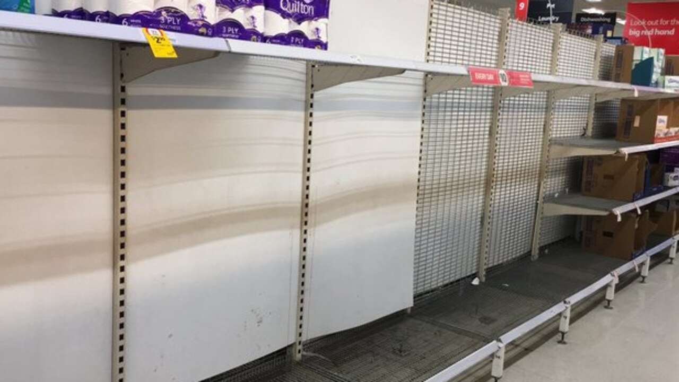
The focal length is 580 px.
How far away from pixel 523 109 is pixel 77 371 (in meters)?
3.27

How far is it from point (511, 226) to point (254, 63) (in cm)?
268

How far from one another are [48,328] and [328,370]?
1.17 meters

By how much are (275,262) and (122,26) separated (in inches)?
50.9

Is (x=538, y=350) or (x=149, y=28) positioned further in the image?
(x=538, y=350)

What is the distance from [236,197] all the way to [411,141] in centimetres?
111

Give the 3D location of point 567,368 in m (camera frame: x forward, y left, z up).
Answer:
(3.18, -1.26, -0.98)

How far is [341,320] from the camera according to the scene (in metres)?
2.72

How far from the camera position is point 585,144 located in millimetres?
4379

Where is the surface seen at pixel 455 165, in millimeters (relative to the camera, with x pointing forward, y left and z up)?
(3402, -681, 148)

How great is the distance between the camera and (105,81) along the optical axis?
1.73 meters

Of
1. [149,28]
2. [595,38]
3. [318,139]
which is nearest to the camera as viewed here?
[149,28]

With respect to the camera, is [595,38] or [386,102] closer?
[386,102]

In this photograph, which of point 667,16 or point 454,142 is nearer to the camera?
point 454,142

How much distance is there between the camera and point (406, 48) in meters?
2.79

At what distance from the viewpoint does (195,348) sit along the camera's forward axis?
2.12 meters

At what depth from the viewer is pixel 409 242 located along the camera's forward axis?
3.05 metres

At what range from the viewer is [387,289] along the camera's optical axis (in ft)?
9.67

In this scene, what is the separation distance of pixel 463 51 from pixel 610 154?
6.53ft

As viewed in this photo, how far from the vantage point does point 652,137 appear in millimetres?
4836

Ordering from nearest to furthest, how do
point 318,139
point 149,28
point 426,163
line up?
point 149,28 → point 318,139 → point 426,163

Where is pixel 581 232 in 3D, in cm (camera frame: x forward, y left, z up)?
(513, -215, -36)

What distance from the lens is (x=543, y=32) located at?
4.12 meters
